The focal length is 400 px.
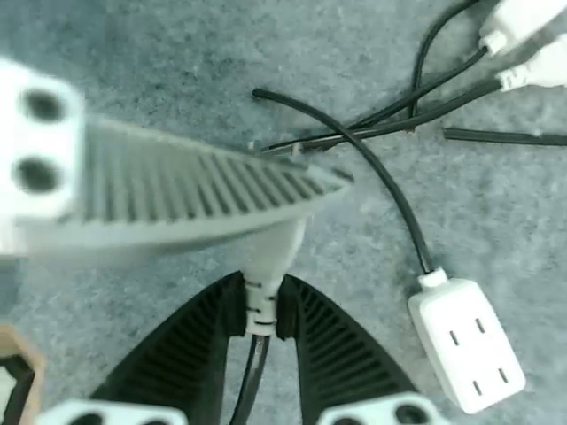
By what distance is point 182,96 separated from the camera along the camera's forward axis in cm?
19.6

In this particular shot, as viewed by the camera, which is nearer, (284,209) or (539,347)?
(284,209)

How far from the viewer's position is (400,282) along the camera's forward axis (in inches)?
7.16

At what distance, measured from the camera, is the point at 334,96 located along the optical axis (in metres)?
0.195

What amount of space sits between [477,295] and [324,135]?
9.4 centimetres

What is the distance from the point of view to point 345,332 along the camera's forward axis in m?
0.101

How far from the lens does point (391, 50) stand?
199 millimetres

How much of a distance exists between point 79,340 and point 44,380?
0.073 ft

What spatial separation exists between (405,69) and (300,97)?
5.4 cm

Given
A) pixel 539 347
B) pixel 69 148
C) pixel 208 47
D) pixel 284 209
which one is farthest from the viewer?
pixel 208 47

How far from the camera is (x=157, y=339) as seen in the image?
0.304 feet

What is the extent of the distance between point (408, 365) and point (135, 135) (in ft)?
0.510

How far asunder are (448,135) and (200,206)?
15.3 cm

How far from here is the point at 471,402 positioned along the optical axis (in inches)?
6.12

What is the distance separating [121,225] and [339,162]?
0.141 meters

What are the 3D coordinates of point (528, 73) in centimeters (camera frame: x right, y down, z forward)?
(11.0, -6.6, 18.8)

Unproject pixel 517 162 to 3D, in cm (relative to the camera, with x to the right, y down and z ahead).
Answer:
(10.6, -2.4, 19.0)

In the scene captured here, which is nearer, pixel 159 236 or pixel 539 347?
pixel 159 236

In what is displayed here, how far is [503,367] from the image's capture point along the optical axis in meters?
0.156

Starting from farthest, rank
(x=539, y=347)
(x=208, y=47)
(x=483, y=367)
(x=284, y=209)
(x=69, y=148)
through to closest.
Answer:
(x=208, y=47) → (x=539, y=347) → (x=483, y=367) → (x=284, y=209) → (x=69, y=148)

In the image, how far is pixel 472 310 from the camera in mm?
159

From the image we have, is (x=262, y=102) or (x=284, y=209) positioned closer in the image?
(x=284, y=209)

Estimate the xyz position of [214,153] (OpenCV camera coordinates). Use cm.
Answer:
(-1.6, -1.2, 7.8)
